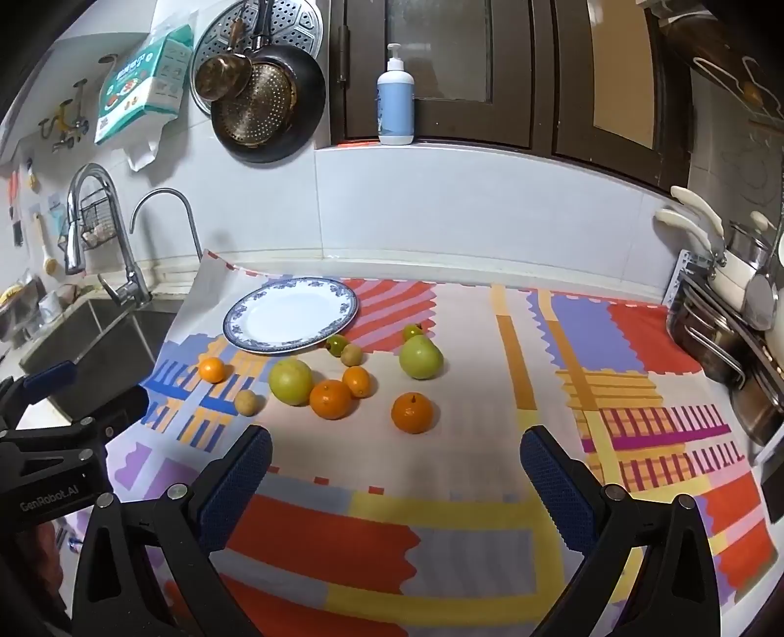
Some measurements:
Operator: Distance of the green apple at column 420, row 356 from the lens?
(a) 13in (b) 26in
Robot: (a) 13in
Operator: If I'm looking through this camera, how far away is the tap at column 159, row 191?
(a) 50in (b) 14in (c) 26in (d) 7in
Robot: (b) 14in
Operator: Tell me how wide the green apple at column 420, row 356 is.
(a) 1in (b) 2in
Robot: (b) 2in
